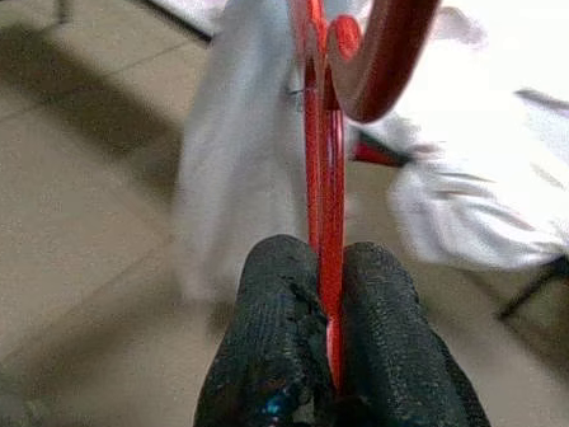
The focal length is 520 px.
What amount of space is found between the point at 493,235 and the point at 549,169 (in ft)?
0.201

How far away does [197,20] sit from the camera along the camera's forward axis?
1.452ft

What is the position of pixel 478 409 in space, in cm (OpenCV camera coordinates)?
(2.3, 2.3, 6.0)

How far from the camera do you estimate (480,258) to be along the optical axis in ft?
1.287

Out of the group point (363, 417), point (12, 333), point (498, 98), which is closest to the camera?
point (363, 417)

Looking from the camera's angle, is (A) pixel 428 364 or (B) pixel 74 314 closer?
(A) pixel 428 364

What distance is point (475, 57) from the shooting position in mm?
451

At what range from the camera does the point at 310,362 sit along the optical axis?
6.0cm

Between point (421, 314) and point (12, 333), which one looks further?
point (12, 333)

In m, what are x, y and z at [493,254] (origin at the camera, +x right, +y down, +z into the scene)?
(0.156, 0.031, 0.383)

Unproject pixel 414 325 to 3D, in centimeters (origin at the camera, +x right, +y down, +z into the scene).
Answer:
(1.7, 1.5, 6.8)

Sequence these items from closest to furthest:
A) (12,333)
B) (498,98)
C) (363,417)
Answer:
(363,417) < (498,98) < (12,333)

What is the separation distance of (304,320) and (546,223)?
0.344 metres

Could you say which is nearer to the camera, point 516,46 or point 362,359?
point 362,359

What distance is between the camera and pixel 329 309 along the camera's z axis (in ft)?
0.244

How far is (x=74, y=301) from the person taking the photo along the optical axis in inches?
36.78

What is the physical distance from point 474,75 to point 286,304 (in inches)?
16.75

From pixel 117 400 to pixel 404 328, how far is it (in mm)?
880

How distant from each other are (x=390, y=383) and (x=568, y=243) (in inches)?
13.74

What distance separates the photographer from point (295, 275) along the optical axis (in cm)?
7.6

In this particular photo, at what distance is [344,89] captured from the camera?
0.064 m

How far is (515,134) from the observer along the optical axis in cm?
39.7
